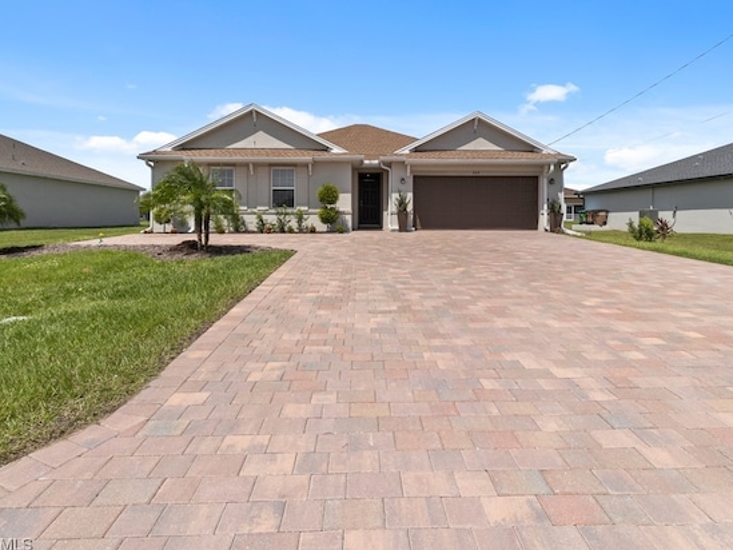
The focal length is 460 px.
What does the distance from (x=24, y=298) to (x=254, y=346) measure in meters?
5.05

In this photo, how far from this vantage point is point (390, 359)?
428 centimetres

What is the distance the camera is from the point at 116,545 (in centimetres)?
198

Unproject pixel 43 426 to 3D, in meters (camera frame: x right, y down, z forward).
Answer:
(-2.10, 0.98, 2.96)

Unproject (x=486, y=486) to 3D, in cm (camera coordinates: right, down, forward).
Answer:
(63, 110, 237)

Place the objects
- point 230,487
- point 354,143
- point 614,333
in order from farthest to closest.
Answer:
point 354,143
point 614,333
point 230,487

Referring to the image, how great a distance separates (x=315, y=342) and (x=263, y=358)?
666 mm

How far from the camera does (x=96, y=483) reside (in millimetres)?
2417

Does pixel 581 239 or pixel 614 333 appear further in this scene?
pixel 581 239

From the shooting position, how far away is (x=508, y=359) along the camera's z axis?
13.9 feet

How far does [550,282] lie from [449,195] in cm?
1369

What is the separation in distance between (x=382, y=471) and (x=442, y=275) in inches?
262

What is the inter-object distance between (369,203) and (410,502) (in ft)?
68.8

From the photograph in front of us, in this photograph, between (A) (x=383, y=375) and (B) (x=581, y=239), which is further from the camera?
(B) (x=581, y=239)

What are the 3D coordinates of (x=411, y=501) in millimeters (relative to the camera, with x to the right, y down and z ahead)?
(226, 1125, 2260)

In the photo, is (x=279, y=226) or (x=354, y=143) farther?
(x=354, y=143)

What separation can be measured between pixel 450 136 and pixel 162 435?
2076 centimetres

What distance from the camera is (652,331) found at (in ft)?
16.7

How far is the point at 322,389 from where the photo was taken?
3613 millimetres

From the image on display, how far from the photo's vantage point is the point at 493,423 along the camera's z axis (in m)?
3.03

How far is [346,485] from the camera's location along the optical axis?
238 cm

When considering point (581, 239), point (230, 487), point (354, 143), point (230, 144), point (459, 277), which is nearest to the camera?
point (230, 487)

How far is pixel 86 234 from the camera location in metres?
20.3
